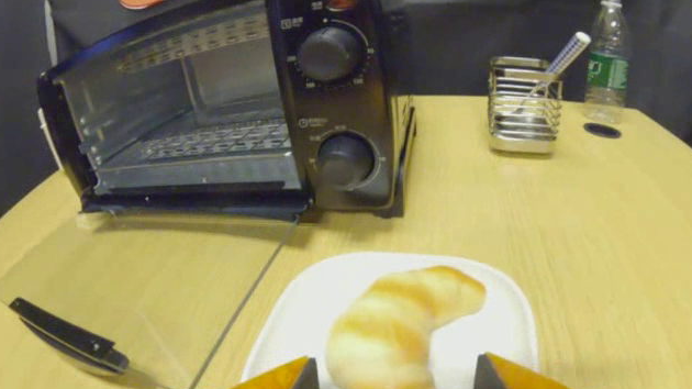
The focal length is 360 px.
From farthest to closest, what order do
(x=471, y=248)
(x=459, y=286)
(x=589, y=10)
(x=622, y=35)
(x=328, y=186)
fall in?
(x=589, y=10) → (x=622, y=35) → (x=328, y=186) → (x=471, y=248) → (x=459, y=286)

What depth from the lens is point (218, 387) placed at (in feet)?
0.495

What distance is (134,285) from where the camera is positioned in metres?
0.237

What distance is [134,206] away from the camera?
0.306m

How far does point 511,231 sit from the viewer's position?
0.757 feet

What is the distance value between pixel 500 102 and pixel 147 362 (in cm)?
40.3

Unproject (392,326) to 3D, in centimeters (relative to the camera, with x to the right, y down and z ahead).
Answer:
(1.8, 6.2, 13.6)

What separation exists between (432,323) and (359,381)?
0.173 ft

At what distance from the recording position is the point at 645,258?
176 millimetres

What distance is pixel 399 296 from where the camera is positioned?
15.4 cm

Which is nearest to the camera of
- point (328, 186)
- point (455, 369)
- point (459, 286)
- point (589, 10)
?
point (455, 369)

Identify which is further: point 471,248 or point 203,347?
point 471,248

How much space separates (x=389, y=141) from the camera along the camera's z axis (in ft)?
0.732

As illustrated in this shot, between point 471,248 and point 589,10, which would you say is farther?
point 589,10

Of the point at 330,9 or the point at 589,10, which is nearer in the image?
the point at 330,9

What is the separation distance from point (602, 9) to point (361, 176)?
45.5cm

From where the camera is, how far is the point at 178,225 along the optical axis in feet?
0.996

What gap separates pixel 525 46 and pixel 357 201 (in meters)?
0.557

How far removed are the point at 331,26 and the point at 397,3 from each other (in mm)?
120

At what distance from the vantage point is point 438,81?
2.118ft

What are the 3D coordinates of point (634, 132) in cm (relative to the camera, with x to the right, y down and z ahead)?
(40.6, -11.6, 37.6)

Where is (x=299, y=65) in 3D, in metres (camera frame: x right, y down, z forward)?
(-0.029, -0.087, 0.196)

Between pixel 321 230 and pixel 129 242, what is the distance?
0.642 ft
